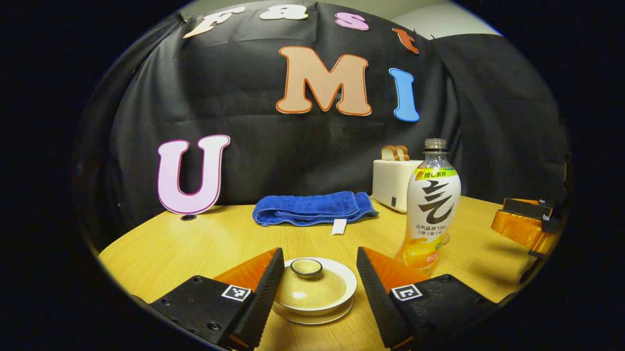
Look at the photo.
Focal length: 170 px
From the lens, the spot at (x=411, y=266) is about 14.2 cm away.
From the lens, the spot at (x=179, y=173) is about 43.3 cm away.
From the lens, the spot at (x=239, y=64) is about 42.2 cm away.
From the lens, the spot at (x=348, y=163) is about 56.9 cm away.
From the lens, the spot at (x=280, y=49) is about 42.2 cm away.
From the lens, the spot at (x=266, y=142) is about 51.5 cm away.
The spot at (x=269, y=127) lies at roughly 50.2 cm from the camera.
